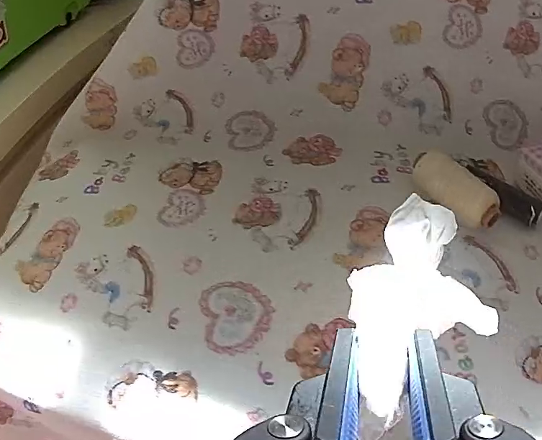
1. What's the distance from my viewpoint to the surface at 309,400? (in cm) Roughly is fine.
9 cm
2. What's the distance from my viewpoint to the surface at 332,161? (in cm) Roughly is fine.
26 cm
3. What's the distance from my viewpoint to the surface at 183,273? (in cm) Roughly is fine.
20 cm
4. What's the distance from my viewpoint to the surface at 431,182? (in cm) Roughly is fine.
22 cm
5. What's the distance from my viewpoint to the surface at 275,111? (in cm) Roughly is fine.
28 cm
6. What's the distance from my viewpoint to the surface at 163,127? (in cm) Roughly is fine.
29 cm
